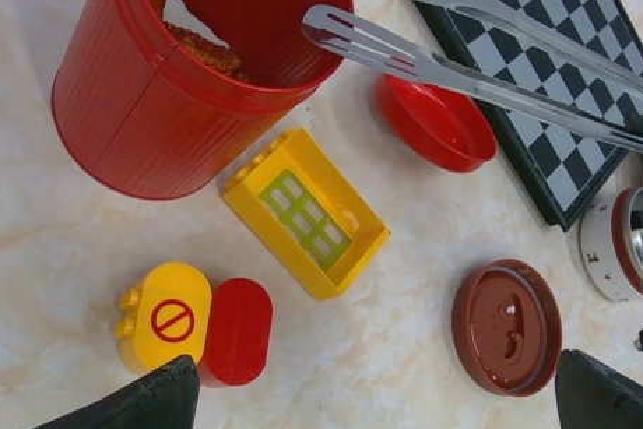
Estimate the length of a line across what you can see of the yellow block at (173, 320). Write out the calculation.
True size ≈ 4.4 cm
Opposite edges: (124, 313), (207, 325)
Size in the image = √((207 - 124)² + (325 - 313)²) = 84 px
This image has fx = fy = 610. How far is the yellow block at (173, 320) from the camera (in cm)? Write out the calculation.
Depth = focal length · true size / size in the image = 610 · 4.4 / 84 = 32.0 cm
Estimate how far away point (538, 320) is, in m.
0.54
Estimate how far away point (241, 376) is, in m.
0.34
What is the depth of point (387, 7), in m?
0.51
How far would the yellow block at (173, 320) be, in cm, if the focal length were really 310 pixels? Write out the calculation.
Depth = focal length · true size / size in the image = 310 · 4.4 / 84 = 16.2 cm
